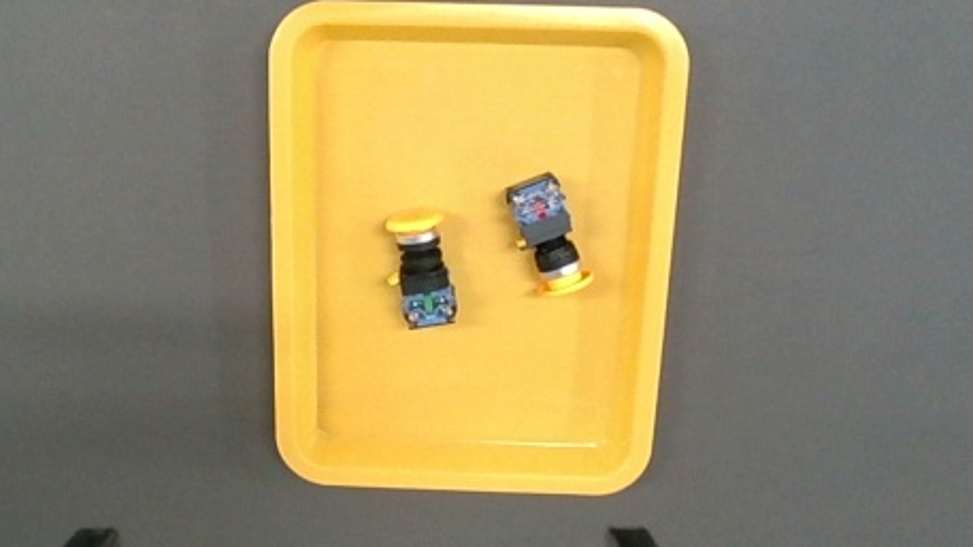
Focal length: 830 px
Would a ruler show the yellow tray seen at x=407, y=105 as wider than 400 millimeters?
No
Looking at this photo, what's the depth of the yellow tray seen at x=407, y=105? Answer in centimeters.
55.5 centimeters
